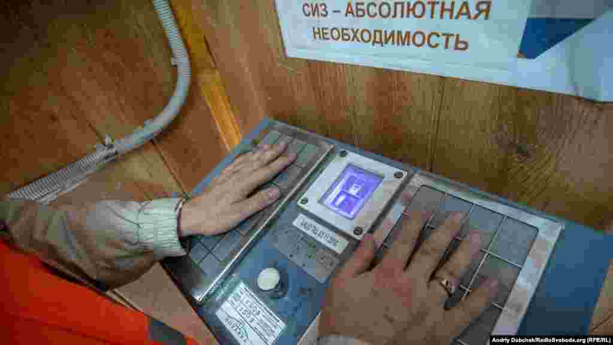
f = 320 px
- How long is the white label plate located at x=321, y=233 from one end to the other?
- Around 8 cm.
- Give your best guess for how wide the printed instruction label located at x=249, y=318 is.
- Around 8 cm.
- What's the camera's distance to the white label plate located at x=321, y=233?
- Around 41 cm.
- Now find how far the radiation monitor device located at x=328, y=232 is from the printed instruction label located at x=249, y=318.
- Around 14 cm.
